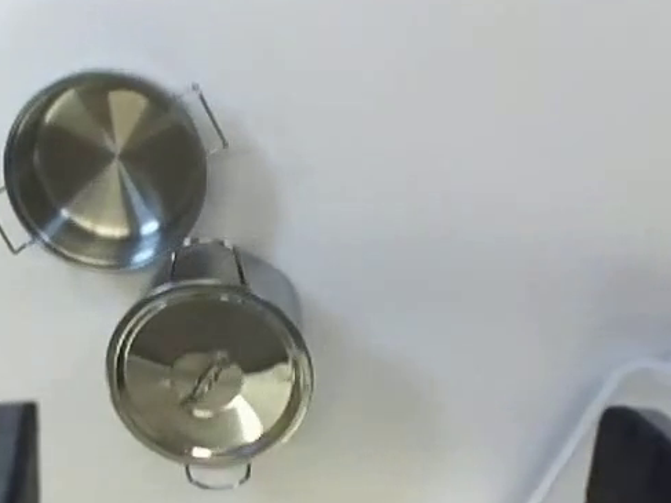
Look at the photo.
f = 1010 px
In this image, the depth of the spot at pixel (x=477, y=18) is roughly 49.7 cm.
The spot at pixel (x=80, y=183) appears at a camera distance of 48.0 cm.
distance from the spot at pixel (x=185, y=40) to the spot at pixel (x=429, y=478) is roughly 26.9 cm
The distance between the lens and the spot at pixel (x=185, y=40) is 50.1 cm.
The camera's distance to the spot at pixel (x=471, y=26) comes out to 49.9 cm.
